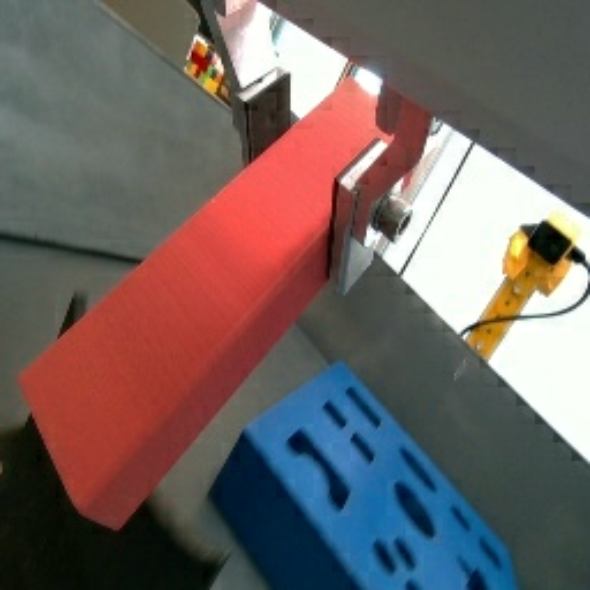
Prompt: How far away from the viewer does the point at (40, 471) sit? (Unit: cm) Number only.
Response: 18.2

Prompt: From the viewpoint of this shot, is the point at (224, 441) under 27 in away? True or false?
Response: true

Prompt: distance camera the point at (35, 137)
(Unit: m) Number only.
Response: 0.314

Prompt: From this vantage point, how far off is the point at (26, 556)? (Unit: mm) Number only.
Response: 157

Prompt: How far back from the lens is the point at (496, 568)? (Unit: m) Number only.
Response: 0.331

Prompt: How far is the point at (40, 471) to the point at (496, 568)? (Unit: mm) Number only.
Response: 374

